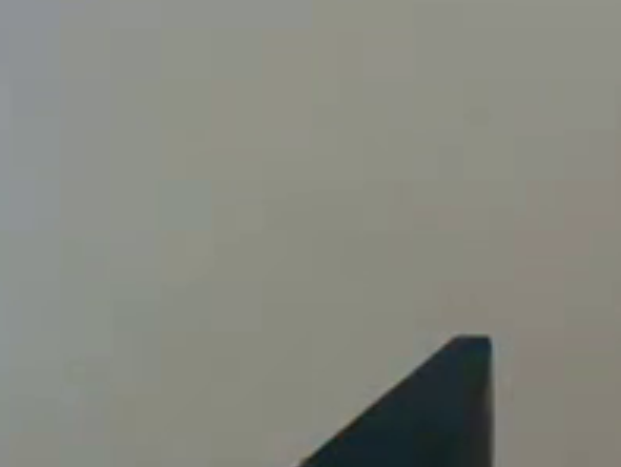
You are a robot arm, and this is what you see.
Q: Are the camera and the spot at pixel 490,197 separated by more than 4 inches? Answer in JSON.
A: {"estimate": true}
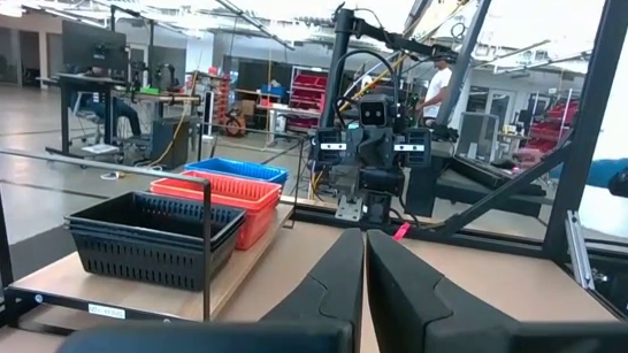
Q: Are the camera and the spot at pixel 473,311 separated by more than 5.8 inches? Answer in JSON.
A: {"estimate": false}
